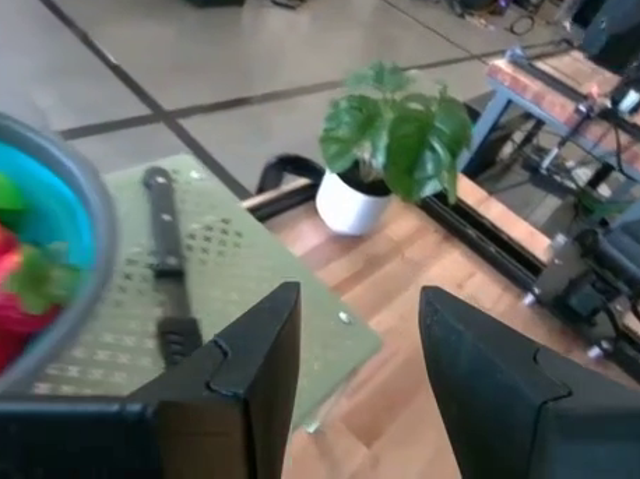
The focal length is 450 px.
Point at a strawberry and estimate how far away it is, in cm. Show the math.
Location: (27, 284)
Edges: (1, 330), (42, 254)
Apparent size = √((42 − 1)² + (330 − 254)²) = 86 px
True size ≈ 3.3 cm
Depth = focal length × true size ÷ apparent size = 450 × 3.3 ÷ 86 = 17.3 cm
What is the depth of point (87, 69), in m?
2.36
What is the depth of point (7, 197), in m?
0.22
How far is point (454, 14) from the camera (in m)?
5.46
